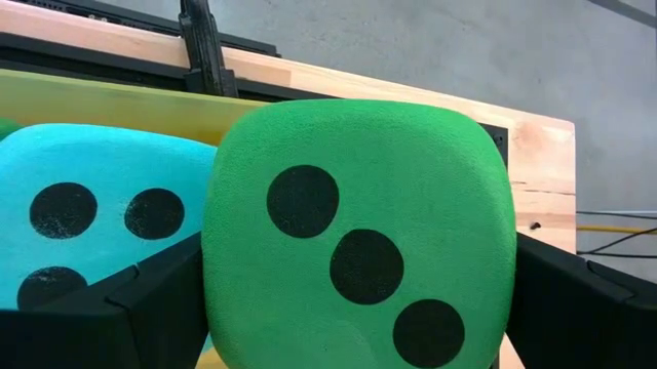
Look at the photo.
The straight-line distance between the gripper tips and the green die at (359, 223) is 3 centimeters.
